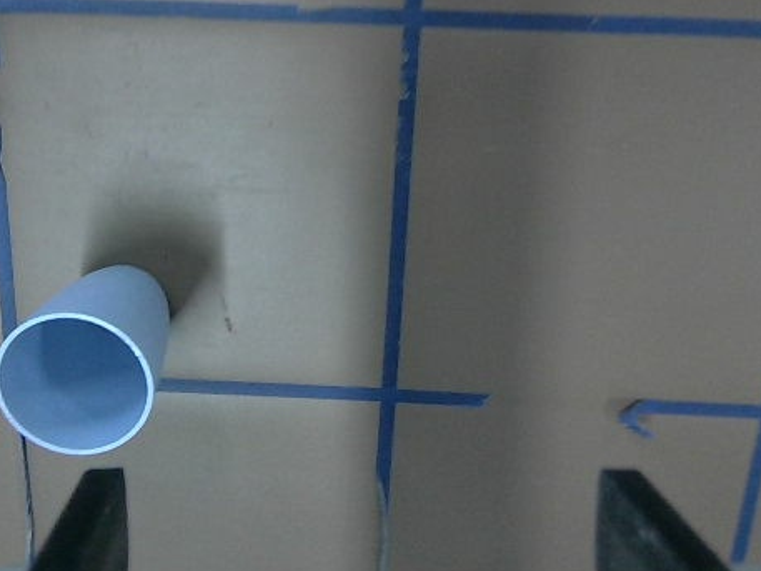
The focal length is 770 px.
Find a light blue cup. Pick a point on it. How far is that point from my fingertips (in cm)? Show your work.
Where the fingertips would meet: at (355, 487), depth ≈ 16.0 cm
Light blue cup: at (79, 370), depth ≈ 45.1 cm
Forward = object depth − fingertip depth = 45.1 − 16.0 = 29.1 cm
Right of the fingertips ≈ -13.9 cm
Down from the fingertips ≈ 3.6 cm
Total distance = √(forward² + right² + down²) = √(29.1² + (-13.9)² + 3.6²) = 32.4 cm
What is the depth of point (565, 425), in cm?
49.8
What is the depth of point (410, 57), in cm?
43.9
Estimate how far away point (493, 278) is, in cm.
47.3
